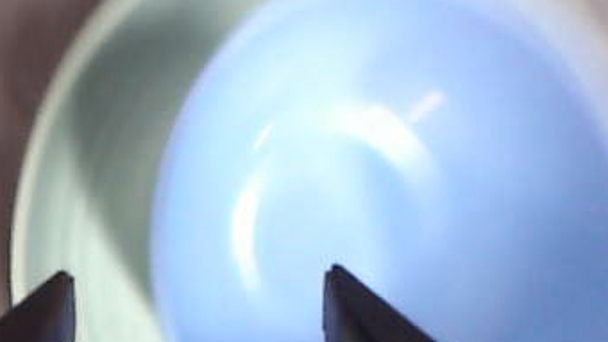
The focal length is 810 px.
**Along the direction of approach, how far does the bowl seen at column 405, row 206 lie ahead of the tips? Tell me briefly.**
The bowl seen at column 405, row 206: 12.2 centimeters.

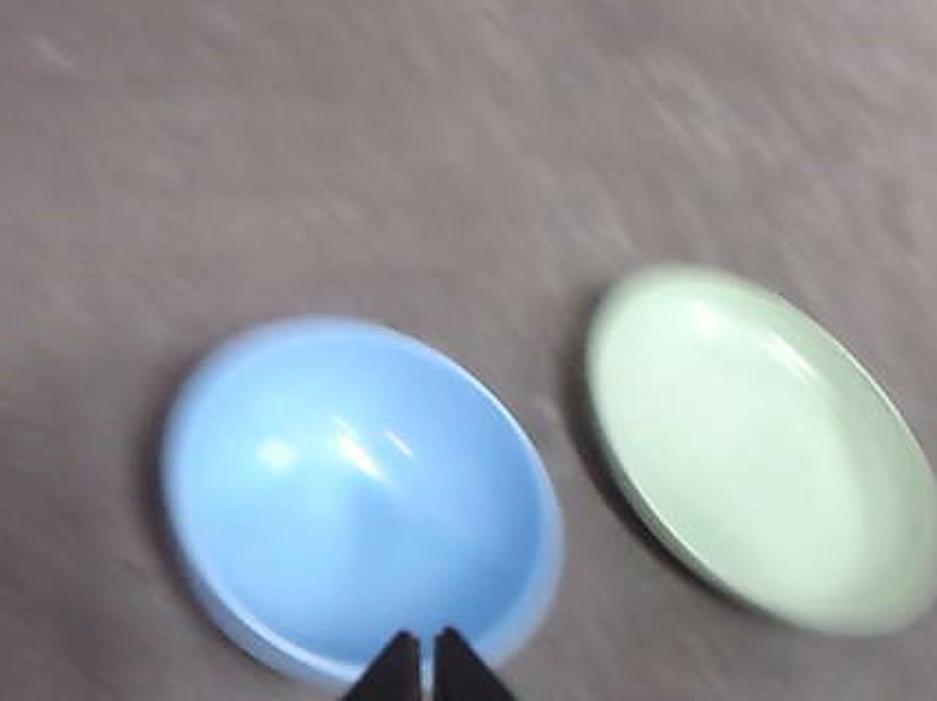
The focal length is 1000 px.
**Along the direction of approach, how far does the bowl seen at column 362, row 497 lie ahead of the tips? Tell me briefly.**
The bowl seen at column 362, row 497: 24.2 centimeters.

